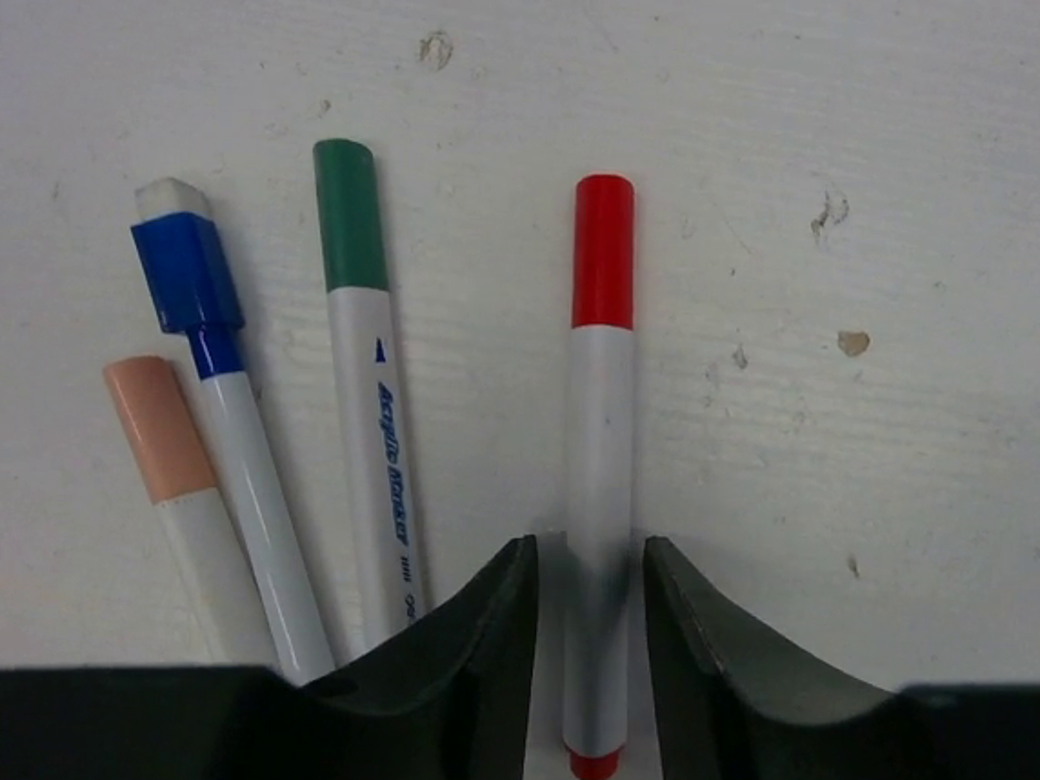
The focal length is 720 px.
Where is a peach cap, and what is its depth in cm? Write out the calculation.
Position in the image: (155, 426)
Endpoints: (134, 357), (185, 493)
Size in pixels = sqrt((185 - 134)^2 + (493 - 357)^2) = 145 px
Physical size ≈ 3.0 cm
Depth = focal length * physical size / size in pixels = 720 * 3.0 / 145 = 14.9 cm
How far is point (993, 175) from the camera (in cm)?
14.9
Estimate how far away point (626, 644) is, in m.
0.153
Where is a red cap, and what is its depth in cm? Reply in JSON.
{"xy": [602, 248], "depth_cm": 14.3}
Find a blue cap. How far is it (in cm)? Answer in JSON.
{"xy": [186, 270], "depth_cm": 14.1}
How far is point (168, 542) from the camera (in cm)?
14.7
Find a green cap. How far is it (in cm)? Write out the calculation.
Position in the image: (348, 211)
Endpoints: (341, 139), (357, 286)
Size in pixels = sqrt((357 - 341)^2 + (286 - 139)^2) = 148 px
Physical size ≈ 3.0 cm
Depth = focal length * physical size / size in pixels = 720 * 3.0 / 148 = 14.6 cm
